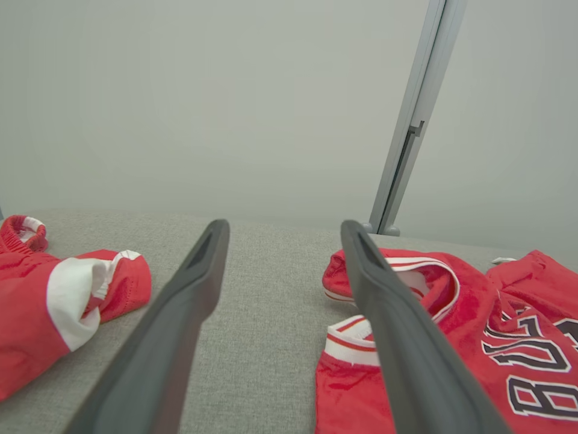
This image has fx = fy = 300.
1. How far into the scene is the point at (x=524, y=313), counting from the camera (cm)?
24.8 cm
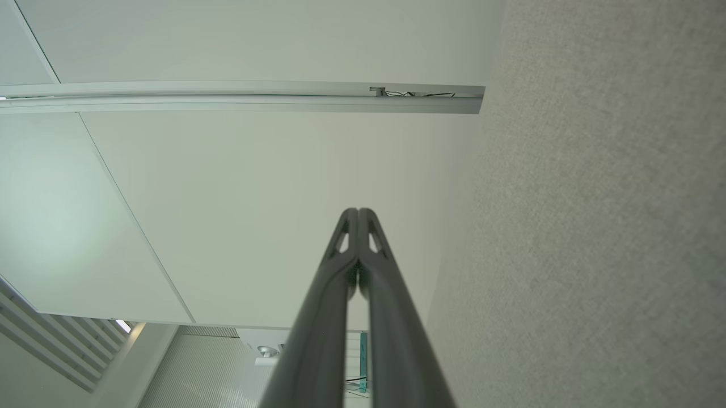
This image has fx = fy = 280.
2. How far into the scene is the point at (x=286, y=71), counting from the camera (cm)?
59.8 cm
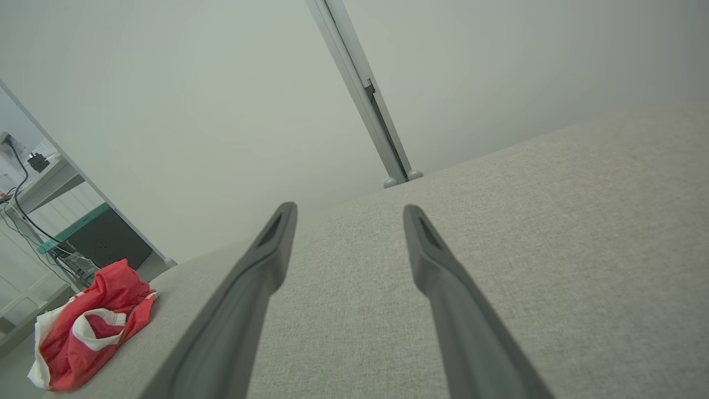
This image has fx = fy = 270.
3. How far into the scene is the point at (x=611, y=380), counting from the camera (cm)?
13.3 cm
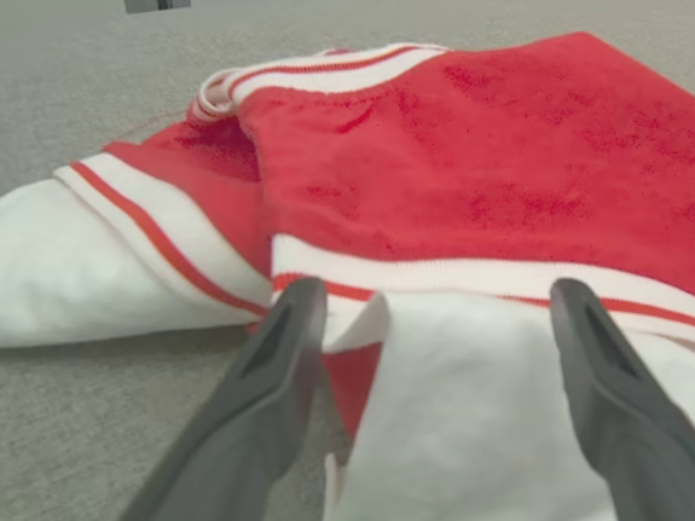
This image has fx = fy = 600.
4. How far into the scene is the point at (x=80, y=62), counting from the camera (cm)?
26.8 cm
